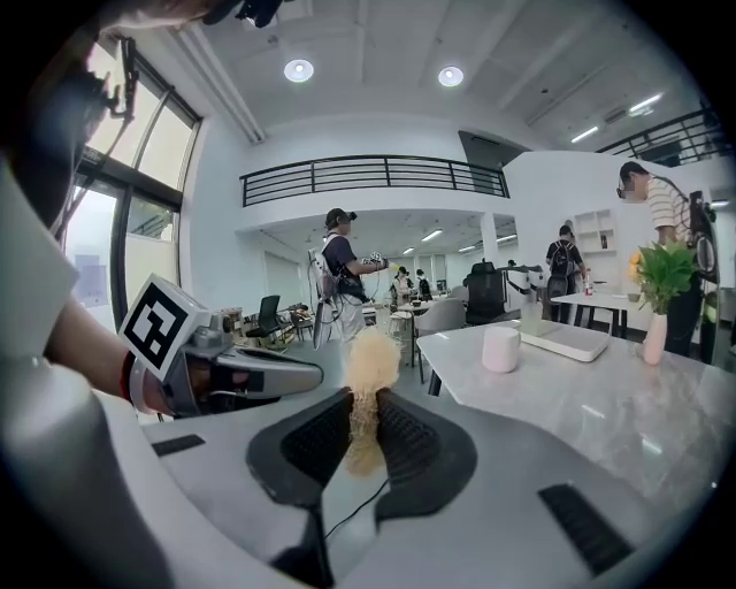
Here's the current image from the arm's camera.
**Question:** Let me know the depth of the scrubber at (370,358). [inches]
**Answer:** I'd say 4.2 inches.

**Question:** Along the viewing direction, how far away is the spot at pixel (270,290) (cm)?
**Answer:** It's 378.3 centimetres away.

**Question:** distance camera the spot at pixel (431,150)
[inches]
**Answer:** About 115.0 inches.

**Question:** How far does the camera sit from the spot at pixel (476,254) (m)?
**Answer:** 4.682 metres.

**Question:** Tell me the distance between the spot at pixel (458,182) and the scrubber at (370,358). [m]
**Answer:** Around 4.251 metres, point to point.

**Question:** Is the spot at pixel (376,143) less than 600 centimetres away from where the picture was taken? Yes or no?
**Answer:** yes

